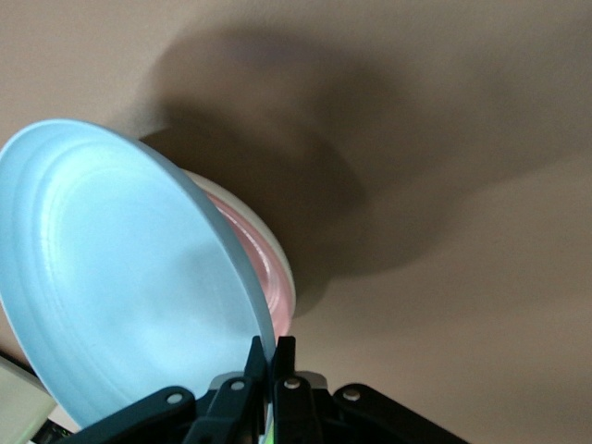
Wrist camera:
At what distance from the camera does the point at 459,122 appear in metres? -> roughly 0.185 m
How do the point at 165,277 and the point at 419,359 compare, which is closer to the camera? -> the point at 165,277
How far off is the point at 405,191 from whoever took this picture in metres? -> roughly 0.218 m
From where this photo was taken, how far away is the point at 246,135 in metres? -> roughly 0.229 m
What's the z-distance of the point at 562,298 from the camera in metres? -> roughly 0.232 m
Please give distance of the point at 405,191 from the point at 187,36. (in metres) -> roughly 0.156 m
